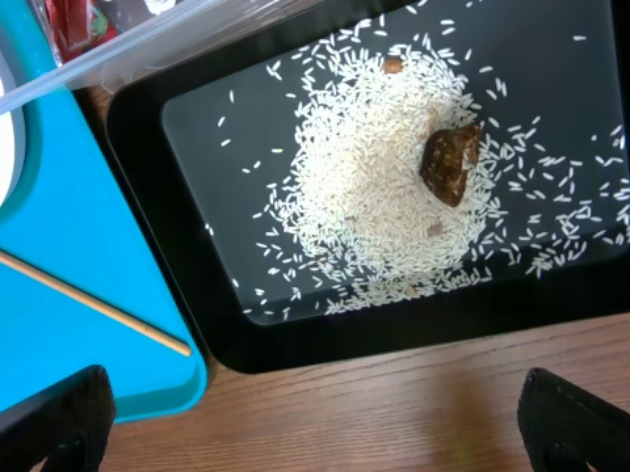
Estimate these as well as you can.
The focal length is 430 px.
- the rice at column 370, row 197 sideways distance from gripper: right 0.033 meters
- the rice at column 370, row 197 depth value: 0.254 meters
